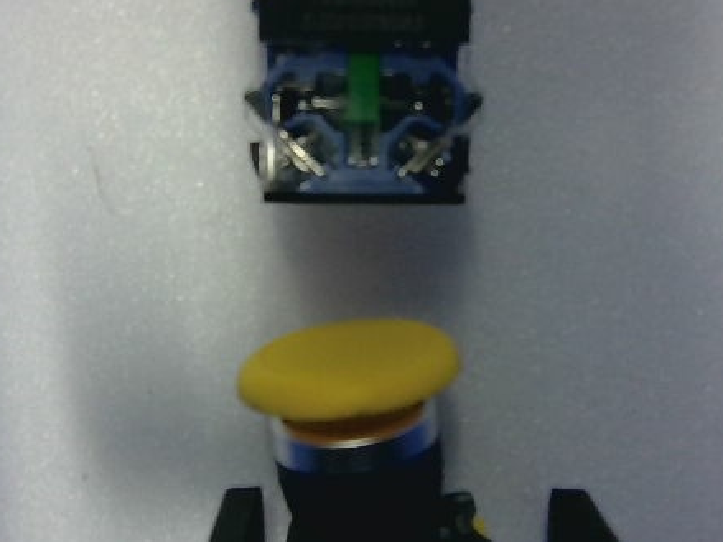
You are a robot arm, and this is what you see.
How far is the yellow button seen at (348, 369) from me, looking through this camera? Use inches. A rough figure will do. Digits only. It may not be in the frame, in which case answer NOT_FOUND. 5
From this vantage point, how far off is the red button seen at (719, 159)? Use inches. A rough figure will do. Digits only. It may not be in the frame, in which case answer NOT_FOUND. NOT_FOUND
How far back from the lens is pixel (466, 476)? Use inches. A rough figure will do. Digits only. 6
